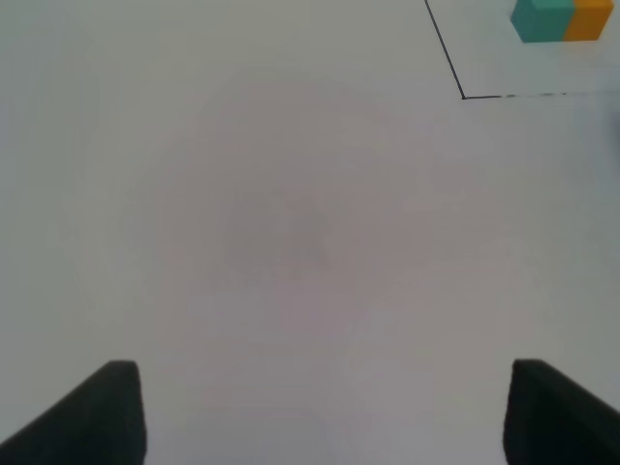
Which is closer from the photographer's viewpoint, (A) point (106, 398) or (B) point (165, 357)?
(A) point (106, 398)

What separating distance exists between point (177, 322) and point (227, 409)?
2.60 inches

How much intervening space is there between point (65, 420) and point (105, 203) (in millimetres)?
347

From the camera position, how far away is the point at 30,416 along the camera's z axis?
329 millimetres

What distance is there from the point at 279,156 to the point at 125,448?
357 millimetres

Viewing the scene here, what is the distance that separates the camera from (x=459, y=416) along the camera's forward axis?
340 mm

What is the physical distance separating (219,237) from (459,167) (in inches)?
7.63

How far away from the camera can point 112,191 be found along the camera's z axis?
431 millimetres

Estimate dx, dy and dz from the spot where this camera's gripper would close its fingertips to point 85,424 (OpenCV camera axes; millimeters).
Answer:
(-42, 2, -24)

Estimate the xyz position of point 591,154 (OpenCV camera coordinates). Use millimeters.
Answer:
(220, -65, 472)

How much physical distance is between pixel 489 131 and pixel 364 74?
12.0 cm

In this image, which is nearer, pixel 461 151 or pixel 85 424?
pixel 85 424

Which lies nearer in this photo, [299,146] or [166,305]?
[166,305]

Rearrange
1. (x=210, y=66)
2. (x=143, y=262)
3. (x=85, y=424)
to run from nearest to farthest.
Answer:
(x=85, y=424)
(x=143, y=262)
(x=210, y=66)

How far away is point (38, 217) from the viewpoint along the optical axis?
0.41 m

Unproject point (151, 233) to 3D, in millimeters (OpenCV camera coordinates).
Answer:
(-114, -2, 410)

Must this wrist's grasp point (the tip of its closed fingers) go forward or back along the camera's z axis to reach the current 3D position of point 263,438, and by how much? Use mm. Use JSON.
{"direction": "forward", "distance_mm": 204}

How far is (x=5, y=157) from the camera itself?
1.462 ft

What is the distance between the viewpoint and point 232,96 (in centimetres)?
49.6

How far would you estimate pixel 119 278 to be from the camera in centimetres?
38.7

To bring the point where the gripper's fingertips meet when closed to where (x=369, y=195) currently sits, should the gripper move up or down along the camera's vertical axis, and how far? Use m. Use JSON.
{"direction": "up", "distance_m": 0.061}

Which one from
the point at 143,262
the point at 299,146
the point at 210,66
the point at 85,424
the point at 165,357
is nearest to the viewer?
the point at 85,424

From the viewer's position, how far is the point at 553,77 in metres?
0.53

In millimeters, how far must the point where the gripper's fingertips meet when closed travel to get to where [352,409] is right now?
228

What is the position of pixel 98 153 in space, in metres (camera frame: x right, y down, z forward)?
(-0.166, -0.063, 0.452)

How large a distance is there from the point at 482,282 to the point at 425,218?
6.3cm

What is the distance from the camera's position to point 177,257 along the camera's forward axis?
399 mm
